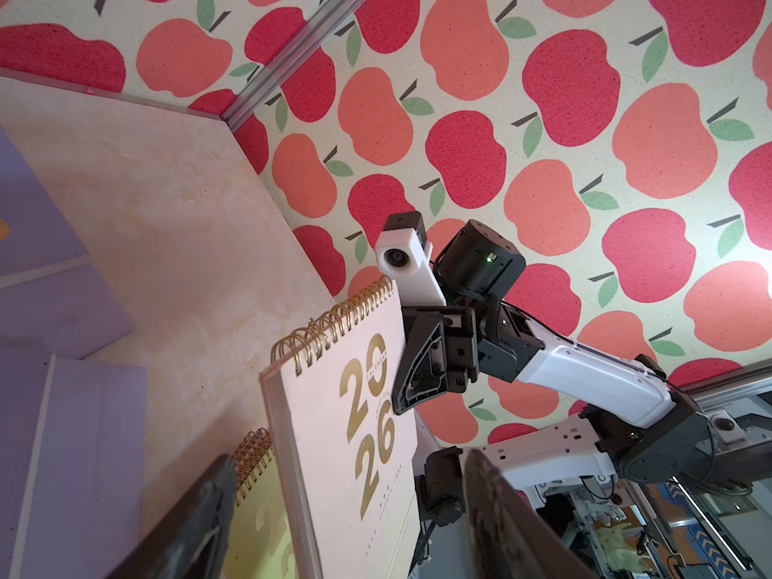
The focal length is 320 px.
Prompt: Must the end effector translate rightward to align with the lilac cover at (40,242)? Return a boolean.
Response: false

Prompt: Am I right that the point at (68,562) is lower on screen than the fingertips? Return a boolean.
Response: true

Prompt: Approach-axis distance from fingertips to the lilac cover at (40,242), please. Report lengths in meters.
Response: 0.207

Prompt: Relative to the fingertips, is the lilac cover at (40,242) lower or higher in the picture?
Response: higher

